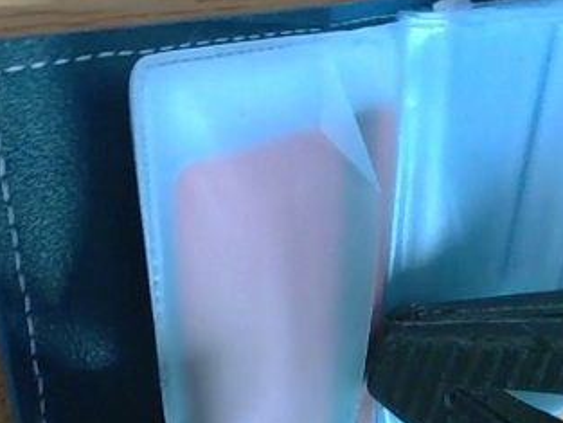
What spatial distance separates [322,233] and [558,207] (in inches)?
2.74

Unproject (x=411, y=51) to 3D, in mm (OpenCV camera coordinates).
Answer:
(22, -27, 123)

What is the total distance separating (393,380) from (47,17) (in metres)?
0.089

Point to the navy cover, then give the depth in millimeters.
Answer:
(33, 247), 86 millimeters

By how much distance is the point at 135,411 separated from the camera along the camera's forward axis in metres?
0.102

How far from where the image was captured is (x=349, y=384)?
0.131m

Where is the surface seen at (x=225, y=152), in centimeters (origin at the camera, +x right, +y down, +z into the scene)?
(-0.7, -0.8, 9.3)

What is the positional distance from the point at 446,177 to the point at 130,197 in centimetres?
6.7

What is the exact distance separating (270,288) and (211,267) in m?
0.013

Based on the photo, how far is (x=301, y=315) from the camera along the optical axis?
114 mm

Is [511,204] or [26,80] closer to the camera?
[26,80]

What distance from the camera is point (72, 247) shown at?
0.090m

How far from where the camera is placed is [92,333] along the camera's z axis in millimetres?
94

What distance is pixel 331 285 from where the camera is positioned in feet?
0.387

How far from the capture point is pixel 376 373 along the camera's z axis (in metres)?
0.134

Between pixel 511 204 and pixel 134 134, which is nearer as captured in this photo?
pixel 134 134

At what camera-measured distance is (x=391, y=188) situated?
12.7cm
